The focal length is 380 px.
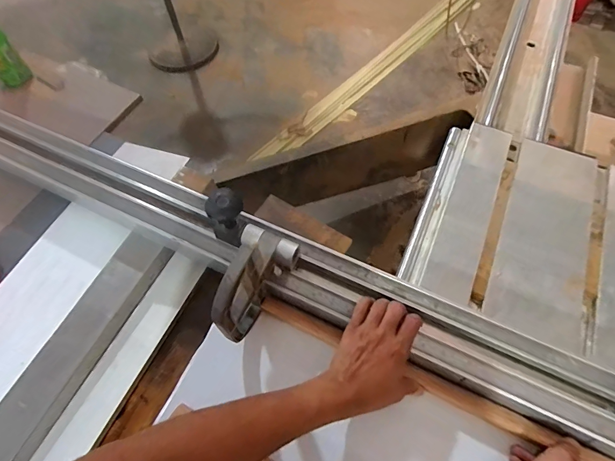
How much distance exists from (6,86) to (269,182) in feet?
2.390

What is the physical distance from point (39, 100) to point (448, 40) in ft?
6.488

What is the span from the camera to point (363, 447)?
49.2 cm

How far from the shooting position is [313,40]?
206.1 centimetres

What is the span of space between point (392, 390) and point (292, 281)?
0.181m

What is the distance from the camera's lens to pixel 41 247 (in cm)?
64.3

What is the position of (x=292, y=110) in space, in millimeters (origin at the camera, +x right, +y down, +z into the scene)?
(-87, -679, 2100)

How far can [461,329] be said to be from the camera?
511 mm

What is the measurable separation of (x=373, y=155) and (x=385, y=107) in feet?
2.034

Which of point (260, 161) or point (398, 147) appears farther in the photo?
point (398, 147)

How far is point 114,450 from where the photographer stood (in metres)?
0.299

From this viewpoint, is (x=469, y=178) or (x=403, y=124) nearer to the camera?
(x=469, y=178)

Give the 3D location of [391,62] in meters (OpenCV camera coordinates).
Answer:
(0.443, -0.894, 1.979)

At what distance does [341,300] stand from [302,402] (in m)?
0.150

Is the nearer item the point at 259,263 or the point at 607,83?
the point at 259,263

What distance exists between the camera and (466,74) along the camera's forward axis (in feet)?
6.403

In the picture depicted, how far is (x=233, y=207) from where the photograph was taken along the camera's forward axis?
471 mm

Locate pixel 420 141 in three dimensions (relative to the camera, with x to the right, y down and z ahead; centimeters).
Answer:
(40.5, -32.6, 137.2)

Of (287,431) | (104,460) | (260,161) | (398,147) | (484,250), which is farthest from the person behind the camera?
(398,147)

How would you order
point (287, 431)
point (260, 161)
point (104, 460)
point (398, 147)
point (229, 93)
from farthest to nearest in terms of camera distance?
1. point (229, 93)
2. point (398, 147)
3. point (260, 161)
4. point (287, 431)
5. point (104, 460)

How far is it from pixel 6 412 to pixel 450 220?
2.309ft

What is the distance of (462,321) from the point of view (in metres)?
0.507

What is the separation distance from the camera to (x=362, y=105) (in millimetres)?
1857
